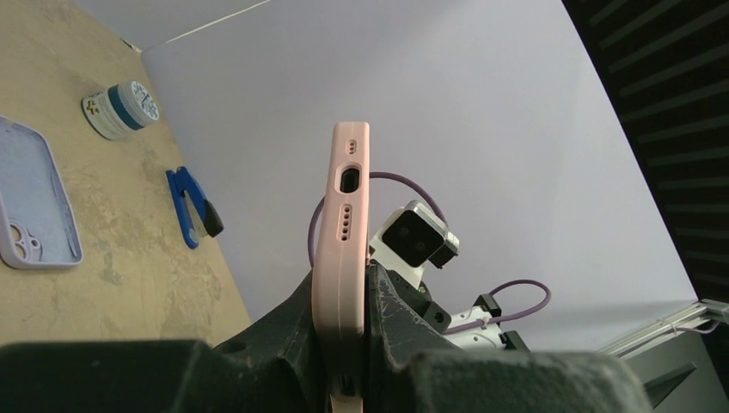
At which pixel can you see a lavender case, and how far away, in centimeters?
(34, 202), 34.6 centimeters

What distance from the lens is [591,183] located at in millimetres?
815

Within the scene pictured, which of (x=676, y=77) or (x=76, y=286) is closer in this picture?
(x=76, y=286)

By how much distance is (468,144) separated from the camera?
814mm

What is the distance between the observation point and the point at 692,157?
245.0 cm

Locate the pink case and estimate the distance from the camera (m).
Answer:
(348,215), 0.099 m

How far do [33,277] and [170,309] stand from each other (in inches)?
7.78

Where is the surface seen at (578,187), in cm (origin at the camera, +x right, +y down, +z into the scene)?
(46.4, -5.1, 81.4)

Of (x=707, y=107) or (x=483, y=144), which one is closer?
(x=483, y=144)

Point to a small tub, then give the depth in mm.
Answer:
(120, 107), 492 mm

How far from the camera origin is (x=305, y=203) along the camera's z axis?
80.1cm

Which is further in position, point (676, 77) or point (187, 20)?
point (676, 77)

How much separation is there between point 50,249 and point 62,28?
0.376 metres

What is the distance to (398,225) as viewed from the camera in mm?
302

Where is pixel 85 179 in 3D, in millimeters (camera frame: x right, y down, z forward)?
(-340, -37, 437)

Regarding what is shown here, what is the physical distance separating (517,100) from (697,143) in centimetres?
239.7

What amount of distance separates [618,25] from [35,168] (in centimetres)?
318.4

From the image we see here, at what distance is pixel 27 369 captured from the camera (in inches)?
1.25

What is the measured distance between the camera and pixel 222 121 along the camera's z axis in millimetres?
806

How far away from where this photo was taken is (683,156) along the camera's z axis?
2.514 meters
